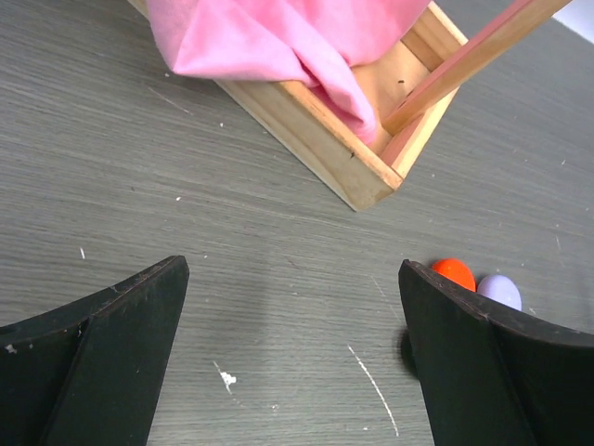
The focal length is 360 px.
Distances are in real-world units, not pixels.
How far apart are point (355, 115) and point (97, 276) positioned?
0.220 metres

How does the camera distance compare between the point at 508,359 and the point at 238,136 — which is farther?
the point at 238,136

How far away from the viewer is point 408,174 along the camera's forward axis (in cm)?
36.4

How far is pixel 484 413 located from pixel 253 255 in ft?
0.664

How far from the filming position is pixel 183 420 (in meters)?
0.220

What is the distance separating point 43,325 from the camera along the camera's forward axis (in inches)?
3.04

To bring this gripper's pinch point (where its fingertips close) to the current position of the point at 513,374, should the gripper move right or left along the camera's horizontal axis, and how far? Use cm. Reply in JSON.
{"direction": "right", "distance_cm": 4.5}

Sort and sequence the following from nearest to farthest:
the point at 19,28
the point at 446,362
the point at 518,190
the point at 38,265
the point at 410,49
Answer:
the point at 446,362, the point at 38,265, the point at 19,28, the point at 410,49, the point at 518,190

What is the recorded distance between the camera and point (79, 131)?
9.47 inches

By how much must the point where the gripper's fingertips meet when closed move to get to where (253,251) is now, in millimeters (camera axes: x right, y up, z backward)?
(-30, -3, -121)

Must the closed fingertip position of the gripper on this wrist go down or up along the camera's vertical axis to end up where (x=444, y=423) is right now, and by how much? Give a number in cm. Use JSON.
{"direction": "down", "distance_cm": 4.1}

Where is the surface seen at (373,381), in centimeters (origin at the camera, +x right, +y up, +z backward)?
(6.0, -12.3, -28.3)

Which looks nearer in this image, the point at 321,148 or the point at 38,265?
the point at 38,265

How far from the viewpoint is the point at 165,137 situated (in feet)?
0.870

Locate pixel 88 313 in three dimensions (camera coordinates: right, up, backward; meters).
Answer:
(-0.050, -0.021, -0.087)

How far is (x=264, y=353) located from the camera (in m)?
0.253

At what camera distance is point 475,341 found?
0.087 m

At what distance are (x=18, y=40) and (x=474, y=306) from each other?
0.309 metres

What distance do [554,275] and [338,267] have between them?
11.76 inches

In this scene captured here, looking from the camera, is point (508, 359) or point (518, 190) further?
point (518, 190)

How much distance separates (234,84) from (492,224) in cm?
31.0

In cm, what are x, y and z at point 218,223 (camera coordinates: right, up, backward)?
(-5.7, 0.1, -26.5)

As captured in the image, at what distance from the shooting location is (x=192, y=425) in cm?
22.1

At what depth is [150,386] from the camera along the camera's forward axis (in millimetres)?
112

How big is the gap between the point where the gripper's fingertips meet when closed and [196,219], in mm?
131

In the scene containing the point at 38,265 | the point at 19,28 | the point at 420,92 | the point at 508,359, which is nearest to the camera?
the point at 508,359

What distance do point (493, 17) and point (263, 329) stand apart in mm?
568
